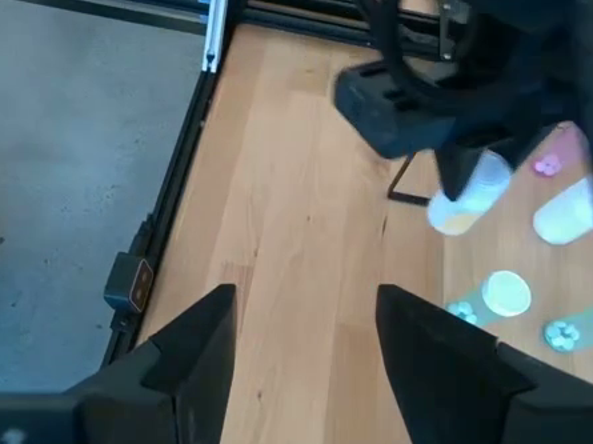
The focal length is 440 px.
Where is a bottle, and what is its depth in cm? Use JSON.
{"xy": [452, 216], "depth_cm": 29.3}
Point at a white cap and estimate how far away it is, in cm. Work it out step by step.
Position in the image: (508, 298)
Edge pixels: (483, 294), (531, 294)
Apparent size = 531 - 483 = 48 px
Real size ≈ 2.8 cm
Depth = focal length * real size / apparent size = 440 * 2.8 / 48 = 25.7 cm
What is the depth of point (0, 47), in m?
1.572
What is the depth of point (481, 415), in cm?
6.3
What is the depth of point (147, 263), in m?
0.416
